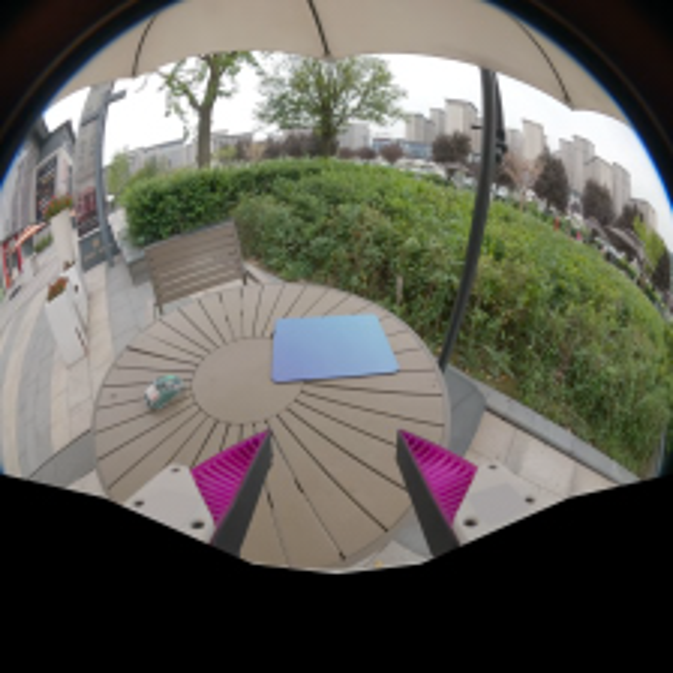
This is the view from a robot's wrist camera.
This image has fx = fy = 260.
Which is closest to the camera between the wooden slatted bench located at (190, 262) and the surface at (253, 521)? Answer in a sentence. The surface at (253, 521) is nearer.
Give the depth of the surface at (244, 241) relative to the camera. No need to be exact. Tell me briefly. Somewhere near 284 centimeters.
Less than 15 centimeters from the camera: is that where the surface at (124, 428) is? No
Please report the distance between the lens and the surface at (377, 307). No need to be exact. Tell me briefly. About 73 centimeters.
